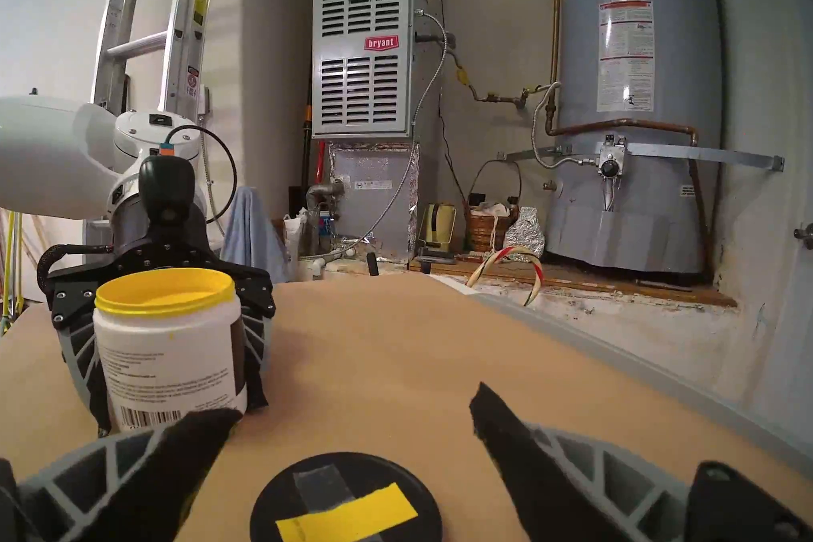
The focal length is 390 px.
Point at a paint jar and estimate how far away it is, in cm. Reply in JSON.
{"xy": [168, 324], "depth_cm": 15.8}
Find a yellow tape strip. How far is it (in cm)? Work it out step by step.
Location: (310, 533)
Edge pixels: (342, 505), (354, 541)
Span in pixels = sqrt((354 - 342)**2 + (541 - 505)**2) = 38 px
Physical span ~ 1.4 cm
Depth = focal length * physical span / span in pixels = 390 * 1.4 / 38 = 14.4 cm
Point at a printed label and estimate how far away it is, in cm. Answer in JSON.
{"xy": [360, 184], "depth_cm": 151.6}
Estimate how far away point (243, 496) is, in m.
0.164
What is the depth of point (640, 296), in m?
1.152
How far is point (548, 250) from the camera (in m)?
1.504
